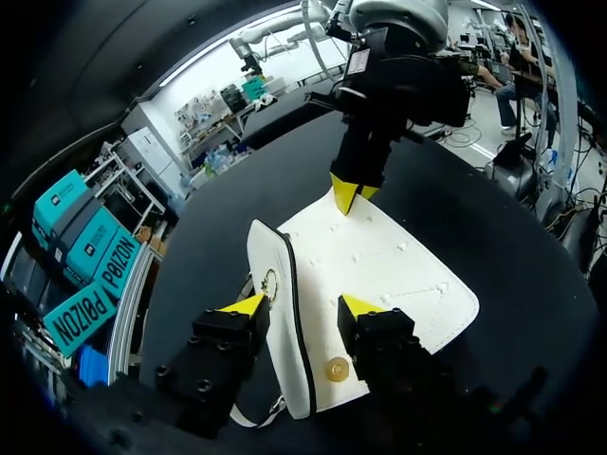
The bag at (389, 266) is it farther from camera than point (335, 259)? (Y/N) N.
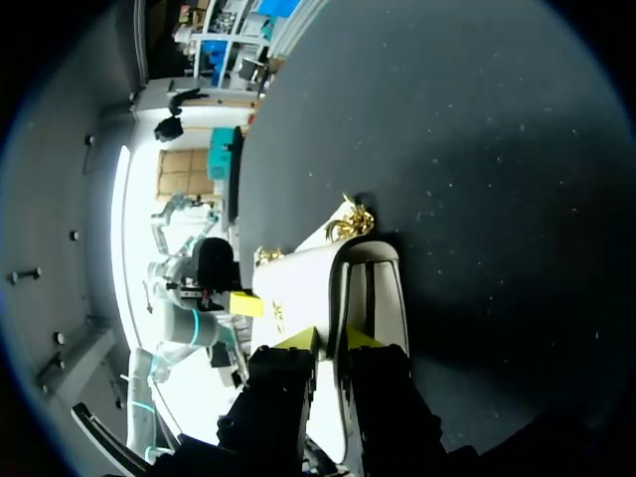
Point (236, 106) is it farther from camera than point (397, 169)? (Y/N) Y.
